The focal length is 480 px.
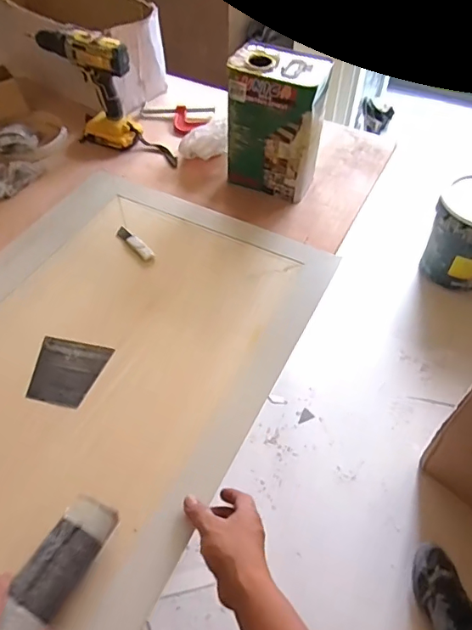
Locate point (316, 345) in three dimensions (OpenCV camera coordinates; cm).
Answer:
(27.5, 10.3, 164.8)

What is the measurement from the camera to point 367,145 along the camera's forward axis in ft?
3.434

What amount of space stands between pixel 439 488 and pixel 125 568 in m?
1.063

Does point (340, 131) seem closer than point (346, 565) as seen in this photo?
Yes

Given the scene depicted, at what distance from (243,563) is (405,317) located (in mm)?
1584

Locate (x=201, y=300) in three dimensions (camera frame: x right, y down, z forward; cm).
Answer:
(-5.4, -2.3, 74.8)

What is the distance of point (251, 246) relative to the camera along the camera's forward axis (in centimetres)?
84.0

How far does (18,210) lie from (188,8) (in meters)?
1.874

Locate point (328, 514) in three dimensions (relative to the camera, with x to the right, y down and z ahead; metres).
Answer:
(0.256, 0.548, 1.322)

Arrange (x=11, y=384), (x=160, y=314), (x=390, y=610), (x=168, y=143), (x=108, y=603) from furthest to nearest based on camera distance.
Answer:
(x=390, y=610)
(x=168, y=143)
(x=11, y=384)
(x=160, y=314)
(x=108, y=603)

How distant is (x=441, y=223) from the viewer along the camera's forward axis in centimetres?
165.8

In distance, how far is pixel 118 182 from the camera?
930 millimetres

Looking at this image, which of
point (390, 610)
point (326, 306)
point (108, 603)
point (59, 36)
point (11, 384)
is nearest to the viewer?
point (108, 603)

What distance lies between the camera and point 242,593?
0.438 m

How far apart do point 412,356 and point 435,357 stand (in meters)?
0.244

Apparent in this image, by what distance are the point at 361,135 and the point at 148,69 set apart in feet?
1.651

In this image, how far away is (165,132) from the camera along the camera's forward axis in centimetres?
106.1

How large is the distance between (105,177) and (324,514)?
1033 mm

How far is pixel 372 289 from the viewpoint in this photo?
6.668 ft

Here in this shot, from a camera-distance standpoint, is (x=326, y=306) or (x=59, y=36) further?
(x=326, y=306)

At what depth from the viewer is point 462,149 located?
2448 millimetres

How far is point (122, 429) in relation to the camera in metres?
0.610

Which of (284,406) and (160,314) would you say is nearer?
(160,314)
